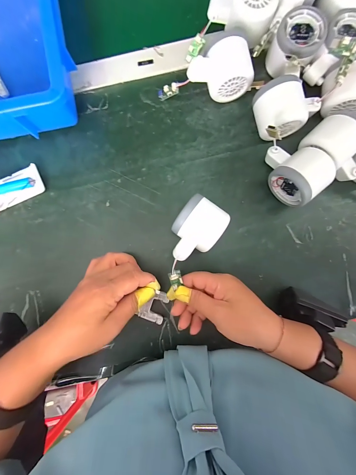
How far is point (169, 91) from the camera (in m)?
0.29
